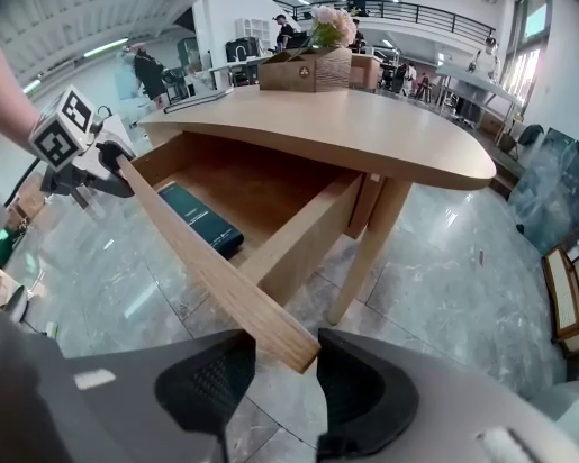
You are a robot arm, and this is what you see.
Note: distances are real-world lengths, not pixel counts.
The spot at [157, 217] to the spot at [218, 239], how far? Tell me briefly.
Best guess: 6.6 centimetres.
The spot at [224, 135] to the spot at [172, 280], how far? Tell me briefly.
Best guess: 55.9 centimetres.
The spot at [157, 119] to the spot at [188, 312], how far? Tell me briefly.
Best guess: 53.2 centimetres.
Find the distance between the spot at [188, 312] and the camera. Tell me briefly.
Somewhere near 43.8 centimetres.
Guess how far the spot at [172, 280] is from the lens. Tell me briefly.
Looks like 51.2 centimetres.
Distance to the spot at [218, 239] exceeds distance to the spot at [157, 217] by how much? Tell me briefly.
Approximately 5.8 centimetres.
